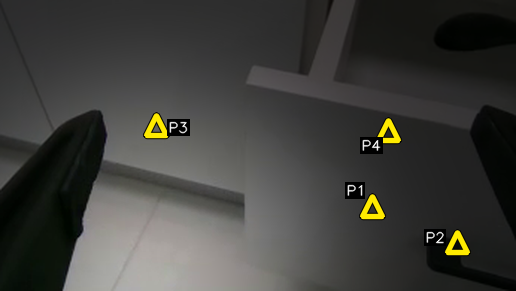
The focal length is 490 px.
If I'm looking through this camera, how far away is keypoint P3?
664 millimetres
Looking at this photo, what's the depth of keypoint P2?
336 millimetres
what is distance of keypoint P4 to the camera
290 millimetres
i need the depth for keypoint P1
338 millimetres
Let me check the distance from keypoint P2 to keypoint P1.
64 millimetres
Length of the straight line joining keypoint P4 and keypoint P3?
432 millimetres
